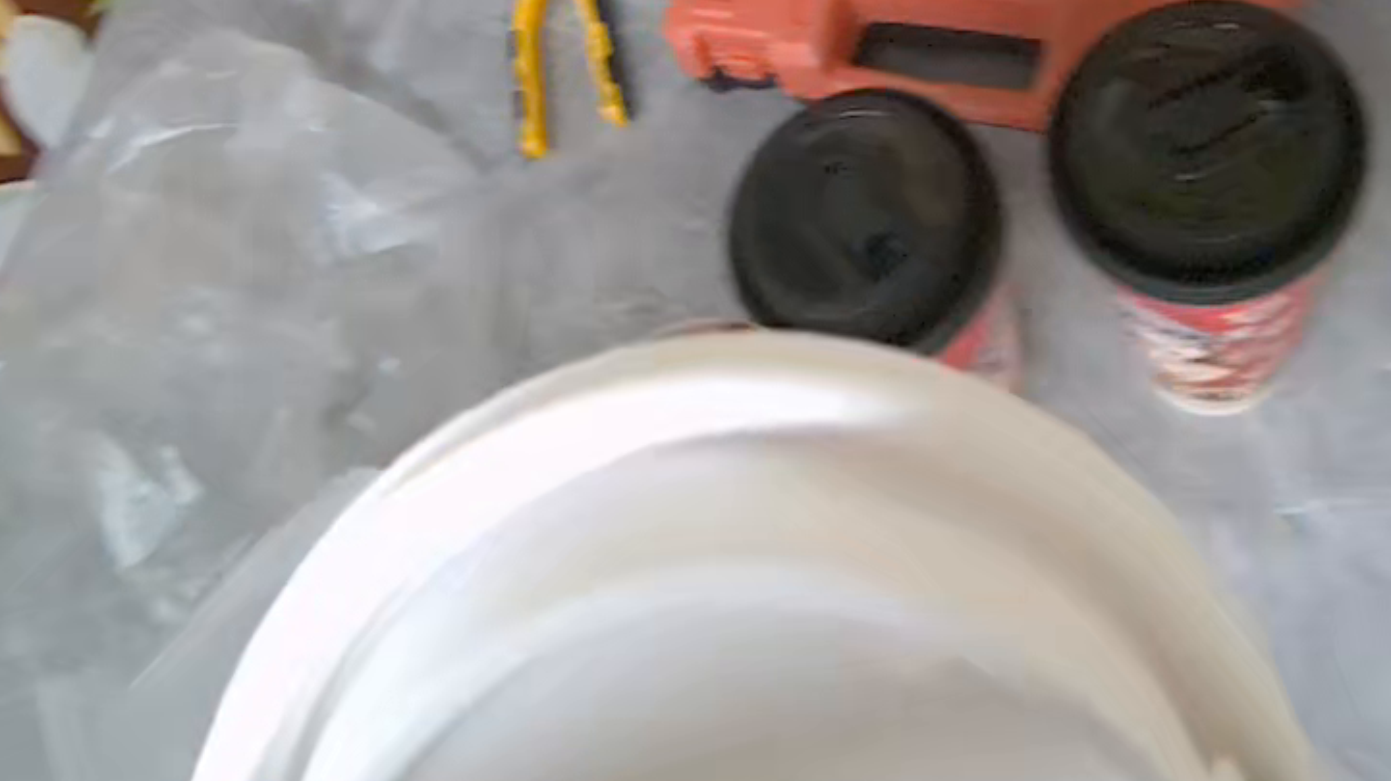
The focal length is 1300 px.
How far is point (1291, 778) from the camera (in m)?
0.09
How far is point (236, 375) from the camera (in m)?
0.68
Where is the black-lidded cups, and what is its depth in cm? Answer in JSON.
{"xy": [871, 216], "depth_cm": 39.1}
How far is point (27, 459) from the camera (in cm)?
71.3
